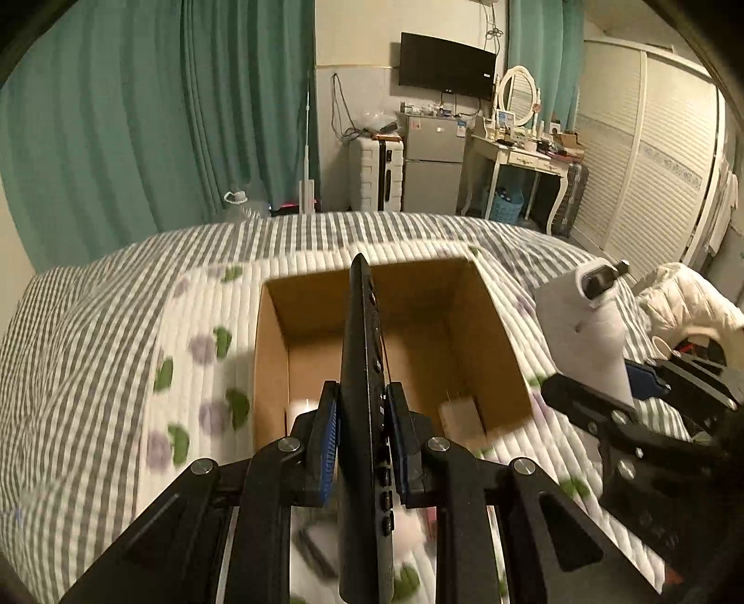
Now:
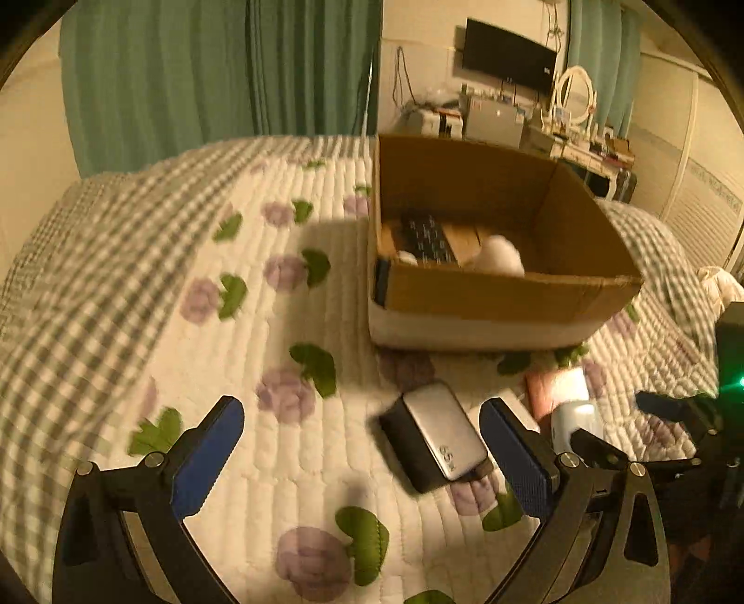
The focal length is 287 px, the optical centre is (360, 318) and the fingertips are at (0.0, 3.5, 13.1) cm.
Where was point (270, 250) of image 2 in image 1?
[201, 393]
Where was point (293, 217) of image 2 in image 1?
[215, 350]
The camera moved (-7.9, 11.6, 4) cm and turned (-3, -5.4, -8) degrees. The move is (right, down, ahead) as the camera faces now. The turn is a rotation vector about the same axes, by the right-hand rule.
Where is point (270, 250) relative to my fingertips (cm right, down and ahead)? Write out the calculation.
Same point in image 1: (201, 393)
Lens distortion: too large to triangulate
Depth ≈ 27.0 cm
Right of the camera ≈ -9.0 cm
Down from the camera ≈ -6.7 cm
Offset = (right, down, depth) − fingertips = (-9.0, -6.7, 27.0) − (0.0, 3.5, 13.1) = (-9.0, -10.2, 13.9) cm
Between the fingers? no
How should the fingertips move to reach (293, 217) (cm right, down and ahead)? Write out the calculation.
Same point in image 1: (215, 350)
Lens distortion: too large to triangulate
Depth ≈ 30.7 cm
Right of the camera ≈ -7.7 cm
Down from the camera ≈ -11.5 cm
Offset = (right, down, depth) − fingertips = (-7.7, -11.5, 30.7) − (0.0, 3.5, 13.1) = (-7.7, -15.0, 17.6) cm
Between the fingers? no
